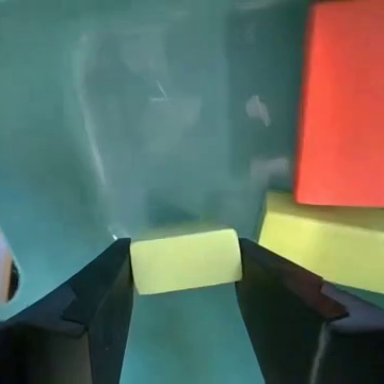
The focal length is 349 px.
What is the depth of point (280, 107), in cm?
11.7
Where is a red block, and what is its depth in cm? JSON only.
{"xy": [362, 101], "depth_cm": 9.4}
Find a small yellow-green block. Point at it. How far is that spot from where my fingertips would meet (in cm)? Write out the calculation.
Where the fingertips would meet: at (189, 251), depth ~ 10.9 cm
Small yellow-green block: at (185, 259), depth ~ 9.4 cm
Forward = object depth - fingertip depth = 9.4 - 10.9 = -1.5 cm
Right of the fingertips ~ -0.2 cm
Down from the fingertips ~ 0.0 cm
Total distance = sqrt(forward**2 + right**2 + down**2) = sqrt((-1.5)**2 + (-0.2)**2 + 0.0**2) = 1.5 cm
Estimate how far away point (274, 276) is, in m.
0.077
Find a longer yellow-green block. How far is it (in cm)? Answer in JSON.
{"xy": [356, 251], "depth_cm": 12.4}
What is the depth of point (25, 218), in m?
0.133
